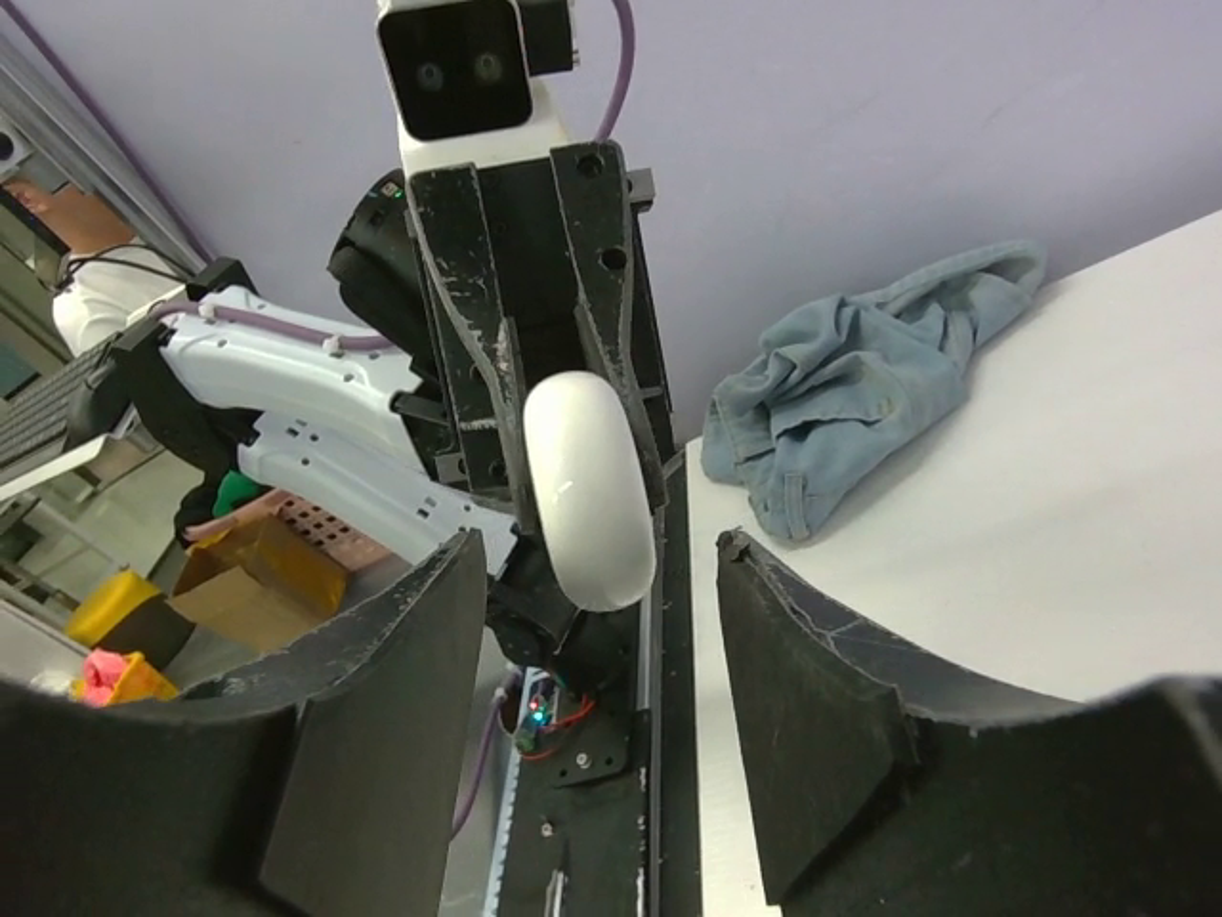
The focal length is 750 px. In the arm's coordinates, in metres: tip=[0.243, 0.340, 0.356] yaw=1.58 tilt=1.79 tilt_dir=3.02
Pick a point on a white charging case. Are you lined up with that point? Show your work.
White charging case: at (587, 478)
Going straight down, the gripper lands at: (601, 545)
Offset right in the image ≈ 0.008 m
Offset up in the image ≈ -0.003 m
Image right, in the arm's axes = (cos(yaw), sin(yaw)) = (cos(1.58), sin(1.58)) = (-0.009, 1.000)
Image up, in the arm's axes = (-sin(yaw), cos(yaw)) = (-1.000, -0.009)
Move = offset right × image right + offset up × image up = 0.008 × (-0.009, 1.000) + (-0.003) × (-1.000, -0.009) = (0.003, 0.008) m
Target = tip + move = (0.243, 0.340) + (0.003, 0.008) = (0.246, 0.348) m
Distance to move = √(0.003² + 0.008²) = 0.009 m
Lined up (within 0.02 m)? 0.009 < 0.02, so yes
